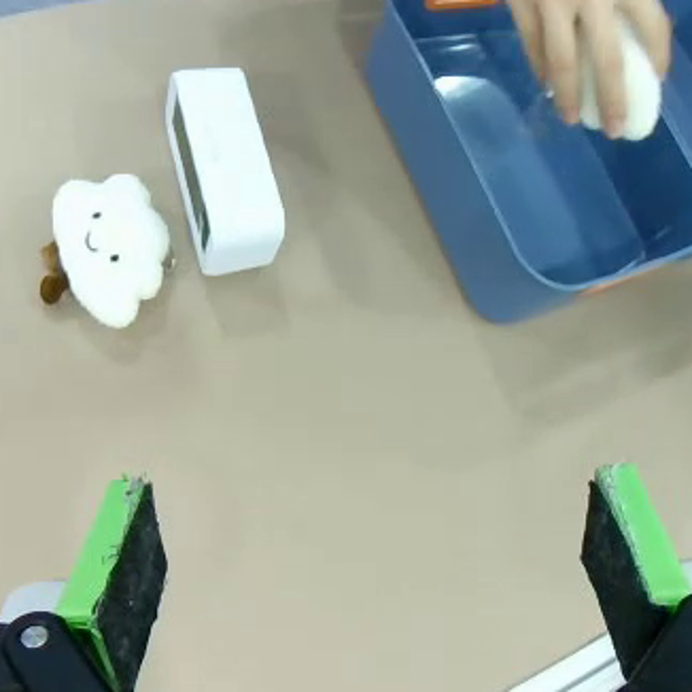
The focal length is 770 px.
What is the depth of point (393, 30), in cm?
54.7
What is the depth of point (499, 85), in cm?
65.9
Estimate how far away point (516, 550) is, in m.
0.51
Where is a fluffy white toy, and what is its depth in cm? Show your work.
Pixel: (113, 253)
Endpoints: (56, 242), (170, 258)
Apparent size = √((170 − 56)² + (258 − 242)²) = 115 px
Real size ≈ 7.4 cm
Depth = focal length × real size / apparent size = 770 × 7.4 / 115 = 49.5 cm
